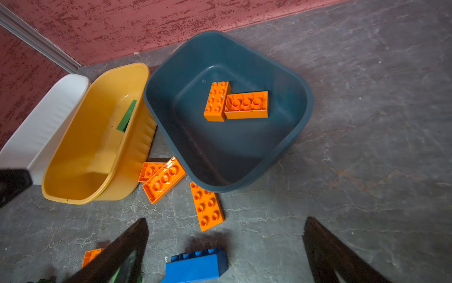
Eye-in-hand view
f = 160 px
Would carrying the yellow-orange plastic tub at column 99, row 156 to the blue brick at column 200, row 265 move it farther from the camera or closer to the camera?
=> Closer.
Is the yellow-orange plastic tub at column 99, row 156 positioned on the right of my jaws? Reply YES or NO.
=> NO.
Where is the yellow-orange plastic tub at column 99, row 156 relative to the blue brick at column 200, row 265 in the image, left or right?
=> Left.
in the photo, does the blue brick at column 200, row 265 have to go down or up to get to the yellow-orange plastic tub at column 99, row 156?
=> Up.
